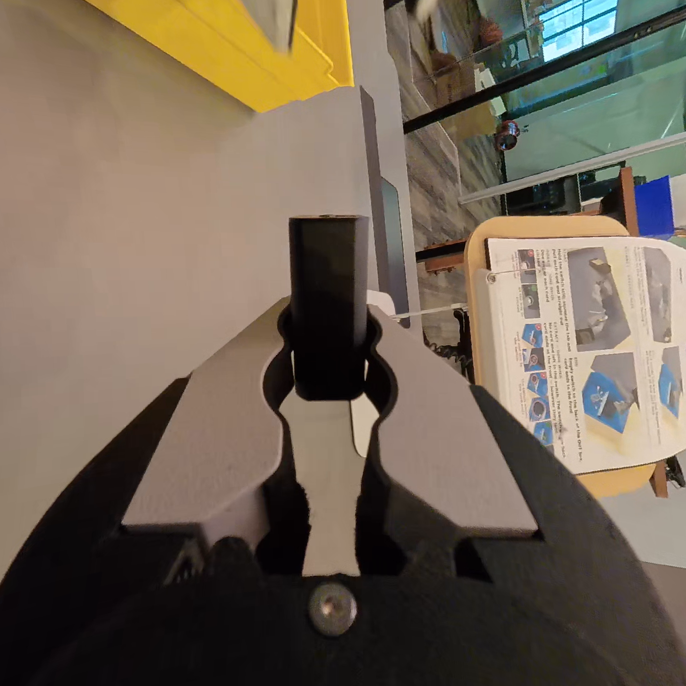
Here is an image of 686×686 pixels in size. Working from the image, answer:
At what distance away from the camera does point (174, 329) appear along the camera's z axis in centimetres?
28.6

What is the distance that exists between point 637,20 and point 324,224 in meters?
6.70

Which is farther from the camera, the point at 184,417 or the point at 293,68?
the point at 293,68

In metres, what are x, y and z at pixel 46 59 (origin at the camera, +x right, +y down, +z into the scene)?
(-0.179, -0.171, 0.226)

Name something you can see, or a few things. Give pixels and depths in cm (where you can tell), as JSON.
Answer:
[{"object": "printed sheet", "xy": [594, 355], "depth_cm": 48.3}, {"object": "pale wooden board", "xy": [475, 260], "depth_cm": 45.4}, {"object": "table", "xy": [67, 204], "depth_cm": 23.0}, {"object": "switch", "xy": [328, 305], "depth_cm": 10.4}, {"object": "shiny metal screw", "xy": [332, 608], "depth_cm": 5.2}, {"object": "glass panels", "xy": [668, 4]}]

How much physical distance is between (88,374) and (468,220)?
4.77 meters

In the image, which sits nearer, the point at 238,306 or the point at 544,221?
the point at 238,306

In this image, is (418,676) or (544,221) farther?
(544,221)

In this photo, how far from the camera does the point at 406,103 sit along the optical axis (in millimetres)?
2984

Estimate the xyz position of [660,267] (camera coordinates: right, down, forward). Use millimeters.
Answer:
(421, -102, 533)

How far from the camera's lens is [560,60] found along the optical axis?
61.90 inches

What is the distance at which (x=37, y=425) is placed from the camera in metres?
0.21

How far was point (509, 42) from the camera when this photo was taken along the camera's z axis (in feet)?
16.34

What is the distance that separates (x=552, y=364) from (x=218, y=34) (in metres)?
0.46

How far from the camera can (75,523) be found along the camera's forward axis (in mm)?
61

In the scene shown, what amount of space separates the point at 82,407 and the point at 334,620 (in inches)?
9.19

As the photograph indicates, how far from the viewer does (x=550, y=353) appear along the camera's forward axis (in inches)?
18.44

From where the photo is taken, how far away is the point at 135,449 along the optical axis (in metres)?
0.07
